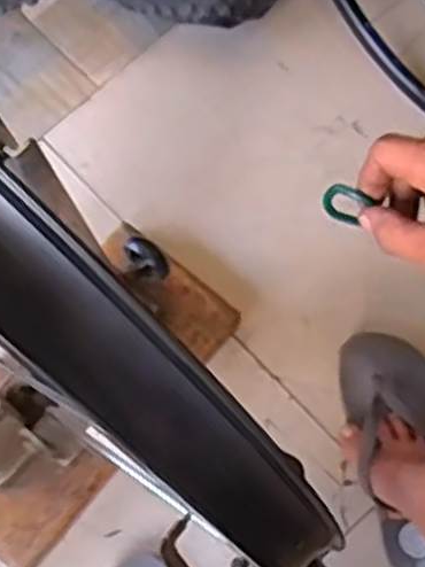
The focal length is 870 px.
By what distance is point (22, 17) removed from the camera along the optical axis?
1.15m

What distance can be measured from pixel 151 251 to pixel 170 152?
219 millimetres

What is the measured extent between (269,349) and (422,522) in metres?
0.27

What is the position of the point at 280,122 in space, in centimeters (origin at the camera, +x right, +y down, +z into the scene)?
(8.7, -20.5, 112.2)

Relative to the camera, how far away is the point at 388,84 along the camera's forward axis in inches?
43.24

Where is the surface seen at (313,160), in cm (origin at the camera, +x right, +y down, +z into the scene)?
(12.5, -15.4, 110.2)

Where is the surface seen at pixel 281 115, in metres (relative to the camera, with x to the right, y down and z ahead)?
(0.088, -0.214, 1.125)

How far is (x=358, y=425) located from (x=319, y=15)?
0.52 m

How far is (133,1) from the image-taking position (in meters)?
1.08

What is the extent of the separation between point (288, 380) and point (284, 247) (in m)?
0.16

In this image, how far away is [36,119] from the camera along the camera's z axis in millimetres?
1105

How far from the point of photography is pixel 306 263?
1.05 meters

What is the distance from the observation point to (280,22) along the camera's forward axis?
1129 mm

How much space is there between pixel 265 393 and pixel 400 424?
0.16m

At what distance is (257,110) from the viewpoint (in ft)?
3.69

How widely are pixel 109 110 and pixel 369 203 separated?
61.6 cm

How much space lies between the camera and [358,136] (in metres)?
1.10

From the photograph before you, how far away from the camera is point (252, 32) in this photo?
3.729 ft
